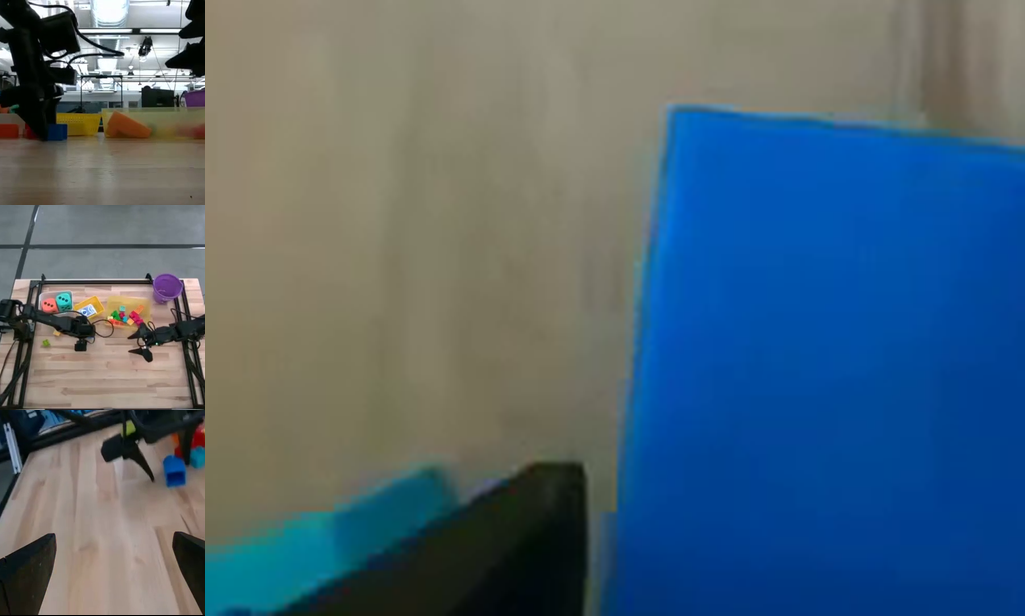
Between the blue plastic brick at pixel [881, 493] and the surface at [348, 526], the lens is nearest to the blue plastic brick at pixel [881, 493].
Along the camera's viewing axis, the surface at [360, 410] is 13.4 cm out.
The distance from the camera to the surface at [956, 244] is 8.2 cm.
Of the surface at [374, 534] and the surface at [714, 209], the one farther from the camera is the surface at [374, 534].
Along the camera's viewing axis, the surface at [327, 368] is 13.4 cm out.
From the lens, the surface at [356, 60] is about 13.0 cm away.
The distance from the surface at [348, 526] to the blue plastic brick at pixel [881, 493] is 5.2 cm.
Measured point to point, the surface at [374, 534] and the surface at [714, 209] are 4.9 cm apart.
